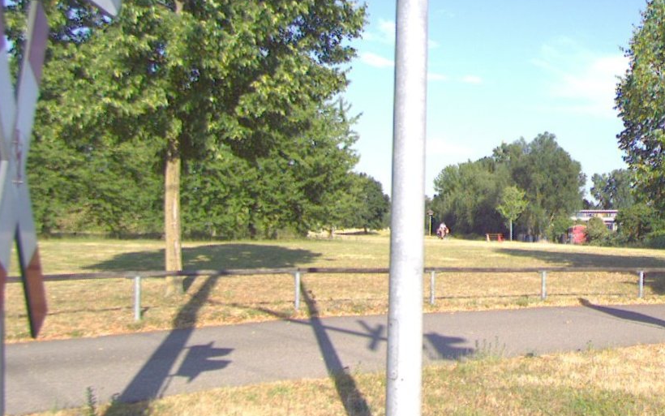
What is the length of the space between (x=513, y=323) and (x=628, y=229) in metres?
65.6

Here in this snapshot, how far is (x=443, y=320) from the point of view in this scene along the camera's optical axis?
39.0ft

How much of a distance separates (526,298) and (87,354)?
7.91 metres

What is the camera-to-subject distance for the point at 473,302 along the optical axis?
538 inches

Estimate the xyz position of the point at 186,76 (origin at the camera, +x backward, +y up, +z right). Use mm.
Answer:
(-13467, 1975, -2222)

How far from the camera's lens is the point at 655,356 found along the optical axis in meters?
8.70

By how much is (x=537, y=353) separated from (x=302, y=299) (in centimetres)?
605

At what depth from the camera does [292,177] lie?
3850 cm

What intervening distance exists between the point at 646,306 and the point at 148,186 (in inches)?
1214

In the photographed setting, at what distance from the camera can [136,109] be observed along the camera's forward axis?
12.8m

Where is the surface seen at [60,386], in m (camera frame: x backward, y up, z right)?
(-7.83, -1.57, -2.41)

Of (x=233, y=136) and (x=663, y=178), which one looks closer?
(x=233, y=136)

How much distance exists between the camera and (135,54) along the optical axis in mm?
13244

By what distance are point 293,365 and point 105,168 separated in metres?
37.1

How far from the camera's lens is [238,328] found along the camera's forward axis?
1141 cm

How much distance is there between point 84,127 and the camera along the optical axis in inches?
581

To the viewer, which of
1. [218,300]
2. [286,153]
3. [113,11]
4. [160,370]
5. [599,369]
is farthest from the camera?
[286,153]

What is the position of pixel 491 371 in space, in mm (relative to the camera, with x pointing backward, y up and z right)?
(-7785, -1565, 1570)

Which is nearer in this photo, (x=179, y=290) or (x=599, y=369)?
(x=599, y=369)

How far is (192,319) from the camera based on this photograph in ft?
38.4

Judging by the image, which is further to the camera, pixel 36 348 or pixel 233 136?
pixel 233 136

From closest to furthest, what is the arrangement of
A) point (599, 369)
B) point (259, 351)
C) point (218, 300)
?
point (599, 369) → point (259, 351) → point (218, 300)

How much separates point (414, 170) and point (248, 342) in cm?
623
